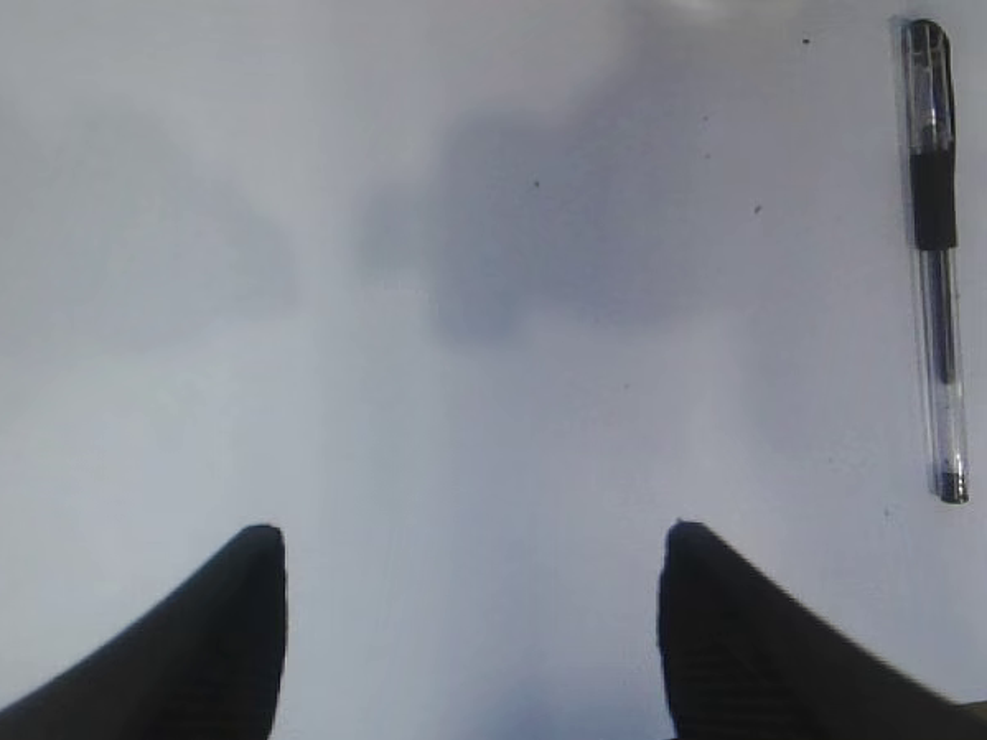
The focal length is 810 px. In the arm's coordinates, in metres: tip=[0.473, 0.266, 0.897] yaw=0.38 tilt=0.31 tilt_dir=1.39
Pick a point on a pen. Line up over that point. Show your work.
Pen: at (926, 48)
Going straight down, the gripper lands at: (400, 429)
Offset right in the picture ≈ 0.159 m
Offset up in the picture ≈ 0.117 m
Picture right, in the arm's axes = (cos(yaw), sin(yaw)) = (cos(0.38), sin(0.38)) = (0.929, 0.371)
Picture up, in the arm's axes = (-sin(yaw), cos(yaw)) = (-0.371, 0.929)
Move = offset right * picture right + offset up * picture up = 0.159 * (0.929, 0.371) + 0.117 * (-0.371, 0.929) = (0.104, 0.168) m
Target = tip + move = (0.473, 0.266) + (0.104, 0.168) = (0.577, 0.434) m
Length of the move = sqrt(0.104^2 + 0.168^2) = 0.198 m
Lined up to begin with (within 0.02 m)? 0.198 >= 0.02, so no
